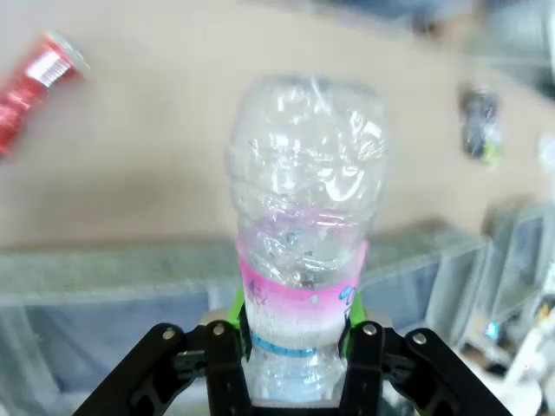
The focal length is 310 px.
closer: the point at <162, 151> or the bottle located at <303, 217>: The bottle located at <303, 217>.
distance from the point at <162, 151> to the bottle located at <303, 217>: 213 mm.
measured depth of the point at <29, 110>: 203 mm.
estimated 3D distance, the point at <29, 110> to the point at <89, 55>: 73 mm.
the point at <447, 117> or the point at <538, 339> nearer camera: The point at <447, 117>.
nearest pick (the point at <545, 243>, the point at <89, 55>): The point at <89, 55>.
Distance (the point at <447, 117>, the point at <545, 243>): 489 mm.
